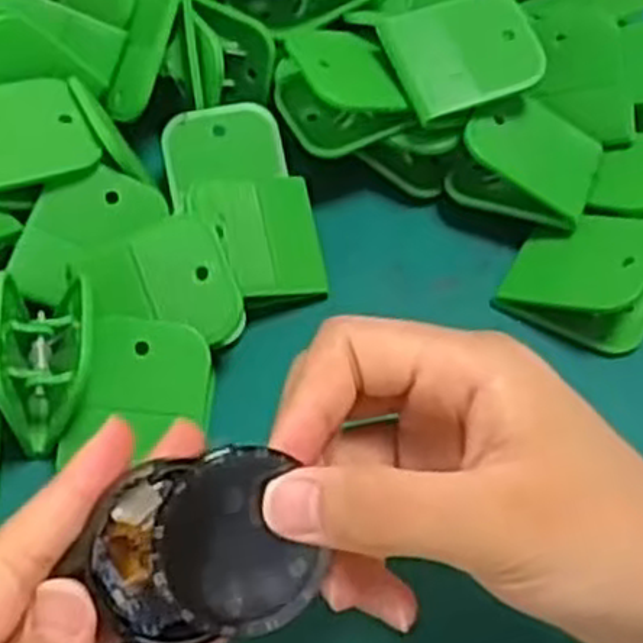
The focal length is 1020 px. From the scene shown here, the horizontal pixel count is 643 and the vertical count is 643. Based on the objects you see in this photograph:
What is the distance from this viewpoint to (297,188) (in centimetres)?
39.6

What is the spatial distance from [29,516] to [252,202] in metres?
0.17

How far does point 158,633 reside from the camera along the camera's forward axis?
9.88 inches

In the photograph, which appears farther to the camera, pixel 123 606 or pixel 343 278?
pixel 343 278

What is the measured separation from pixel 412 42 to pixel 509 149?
0.06 meters

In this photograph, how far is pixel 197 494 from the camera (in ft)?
0.78

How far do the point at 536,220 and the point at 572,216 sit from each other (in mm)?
14

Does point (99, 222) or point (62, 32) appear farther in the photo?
point (62, 32)

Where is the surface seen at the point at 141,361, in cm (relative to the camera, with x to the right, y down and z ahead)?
(-6.1, 1.3, 34.8)

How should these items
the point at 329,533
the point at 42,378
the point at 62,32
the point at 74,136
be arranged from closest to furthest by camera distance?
the point at 329,533
the point at 42,378
the point at 74,136
the point at 62,32

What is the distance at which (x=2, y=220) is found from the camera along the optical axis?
0.36m

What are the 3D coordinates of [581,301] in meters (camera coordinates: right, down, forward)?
(0.094, -0.007, 0.371)

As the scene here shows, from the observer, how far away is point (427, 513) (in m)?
0.23

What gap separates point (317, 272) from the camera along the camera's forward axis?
389 millimetres

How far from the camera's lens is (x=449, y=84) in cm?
38.0

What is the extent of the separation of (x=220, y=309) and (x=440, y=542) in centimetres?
14.6

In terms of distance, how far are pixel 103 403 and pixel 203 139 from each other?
0.378 feet

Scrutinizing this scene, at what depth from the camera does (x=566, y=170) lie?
399mm

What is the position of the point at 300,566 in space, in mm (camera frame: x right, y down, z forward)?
(-5, 58, 243)

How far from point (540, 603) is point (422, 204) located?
21.2 centimetres

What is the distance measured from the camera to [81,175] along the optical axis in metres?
0.37

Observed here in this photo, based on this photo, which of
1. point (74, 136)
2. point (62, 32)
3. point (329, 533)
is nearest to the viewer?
point (329, 533)
